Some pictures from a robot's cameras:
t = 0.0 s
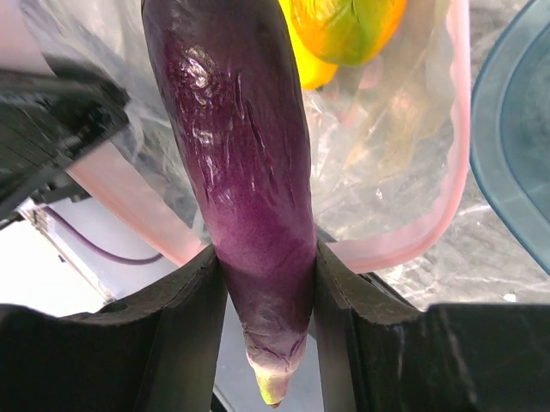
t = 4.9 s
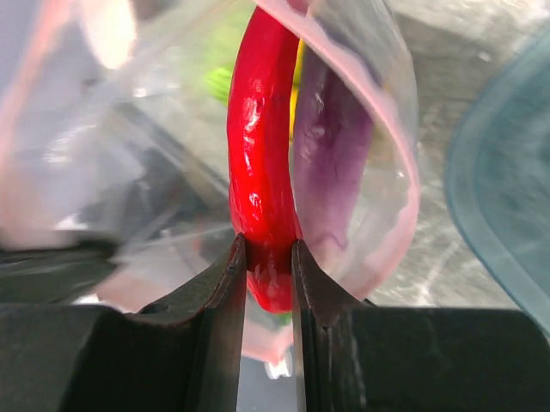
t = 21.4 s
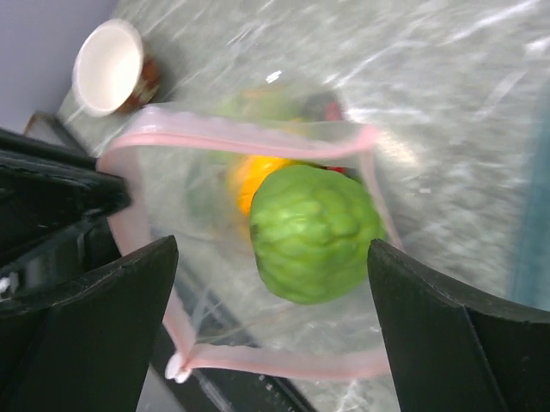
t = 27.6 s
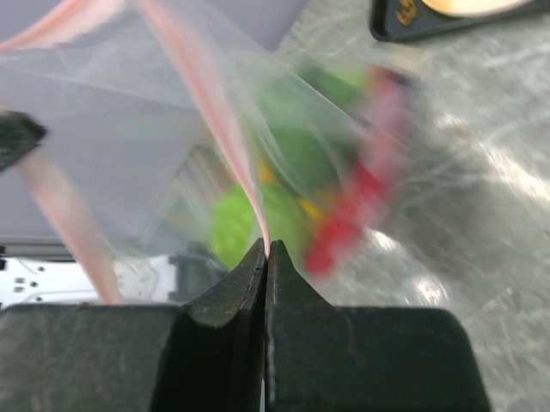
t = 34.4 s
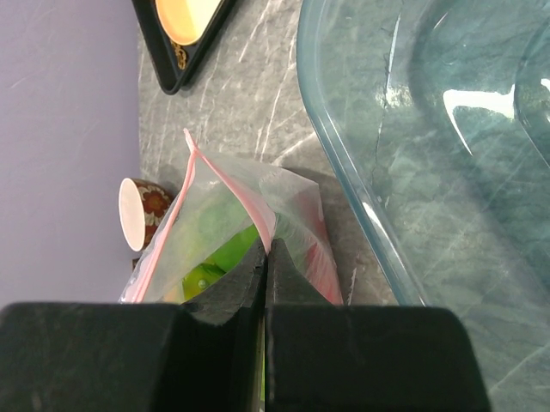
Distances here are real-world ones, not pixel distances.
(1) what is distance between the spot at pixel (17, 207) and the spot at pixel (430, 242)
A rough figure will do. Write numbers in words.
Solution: Six hundred thirty-five millimetres.
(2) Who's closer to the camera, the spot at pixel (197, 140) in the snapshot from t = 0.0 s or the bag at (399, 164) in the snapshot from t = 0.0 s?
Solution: The spot at pixel (197, 140) in the snapshot from t = 0.0 s.
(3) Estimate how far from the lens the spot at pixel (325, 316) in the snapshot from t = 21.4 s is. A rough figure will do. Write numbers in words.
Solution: Three hundred sixty-nine millimetres.
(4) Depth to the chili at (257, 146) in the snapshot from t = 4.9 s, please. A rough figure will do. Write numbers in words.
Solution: One hundred twenty-two millimetres.
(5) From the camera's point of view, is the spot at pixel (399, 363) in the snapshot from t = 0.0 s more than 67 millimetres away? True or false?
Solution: False.
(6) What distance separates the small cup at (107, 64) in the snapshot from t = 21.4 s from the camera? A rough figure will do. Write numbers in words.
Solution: Four hundred forty-seven millimetres.
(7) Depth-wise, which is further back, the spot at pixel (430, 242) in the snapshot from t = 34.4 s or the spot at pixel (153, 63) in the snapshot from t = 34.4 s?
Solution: The spot at pixel (153, 63) in the snapshot from t = 34.4 s.
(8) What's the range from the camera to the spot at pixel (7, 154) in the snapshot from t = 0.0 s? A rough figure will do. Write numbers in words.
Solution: Seventy-seven millimetres.
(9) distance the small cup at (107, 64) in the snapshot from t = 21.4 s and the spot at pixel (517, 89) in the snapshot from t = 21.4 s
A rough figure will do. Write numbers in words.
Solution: Four hundred seventy-eight millimetres.
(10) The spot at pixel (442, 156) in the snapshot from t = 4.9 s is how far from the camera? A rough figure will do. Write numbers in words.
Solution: Two hundred eighty-three millimetres.
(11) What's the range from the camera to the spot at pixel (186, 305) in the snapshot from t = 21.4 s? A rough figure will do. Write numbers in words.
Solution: Four hundred forty millimetres.
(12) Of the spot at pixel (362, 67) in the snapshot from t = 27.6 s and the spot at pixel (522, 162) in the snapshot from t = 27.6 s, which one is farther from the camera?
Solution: The spot at pixel (362, 67) in the snapshot from t = 27.6 s.
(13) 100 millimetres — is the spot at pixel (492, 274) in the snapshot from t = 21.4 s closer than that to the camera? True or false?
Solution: False.
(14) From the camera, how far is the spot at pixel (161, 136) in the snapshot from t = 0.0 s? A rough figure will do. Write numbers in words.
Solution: Four hundred twenty-seven millimetres.
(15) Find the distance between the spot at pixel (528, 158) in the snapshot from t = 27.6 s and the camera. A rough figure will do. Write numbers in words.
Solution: Three hundred forty-four millimetres.
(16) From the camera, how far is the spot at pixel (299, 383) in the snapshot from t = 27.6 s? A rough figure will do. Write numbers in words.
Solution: Thirty millimetres.
